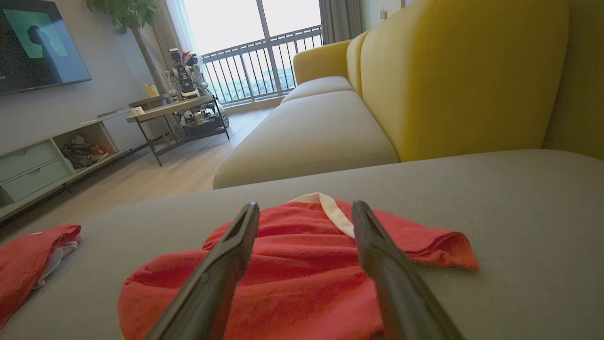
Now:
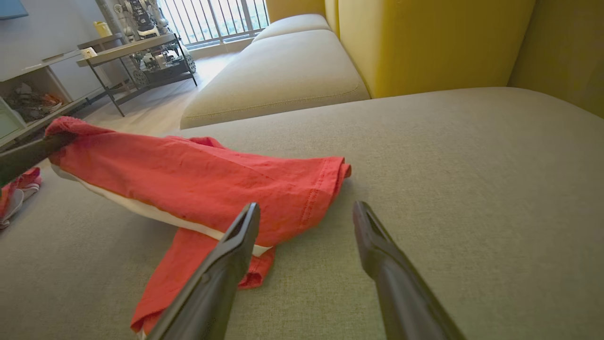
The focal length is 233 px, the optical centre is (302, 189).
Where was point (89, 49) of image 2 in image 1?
[138, 108]
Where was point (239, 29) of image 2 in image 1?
[268, 89]
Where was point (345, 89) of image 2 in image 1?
[372, 150]
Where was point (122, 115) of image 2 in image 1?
[160, 165]
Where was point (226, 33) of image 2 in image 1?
[258, 93]
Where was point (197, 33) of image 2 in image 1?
[232, 92]
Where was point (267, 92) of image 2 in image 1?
[296, 152]
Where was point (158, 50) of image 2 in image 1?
[197, 108]
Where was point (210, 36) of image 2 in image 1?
[243, 95]
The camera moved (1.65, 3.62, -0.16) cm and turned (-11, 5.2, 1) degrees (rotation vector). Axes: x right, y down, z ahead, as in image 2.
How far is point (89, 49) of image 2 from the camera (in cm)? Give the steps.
In image 1: (138, 108)
Lens distortion: too large to triangulate
Depth ≈ 168.8 cm
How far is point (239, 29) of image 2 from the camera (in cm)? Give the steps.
In image 1: (268, 89)
Lens distortion: small
With the camera's turn undone = (268, 89) rotated by (11, -5.2, -1) degrees = (238, 29)
Shift in x = 238 − 239 = -1 px, too small to triangulate
Depth ≈ 343.5 cm
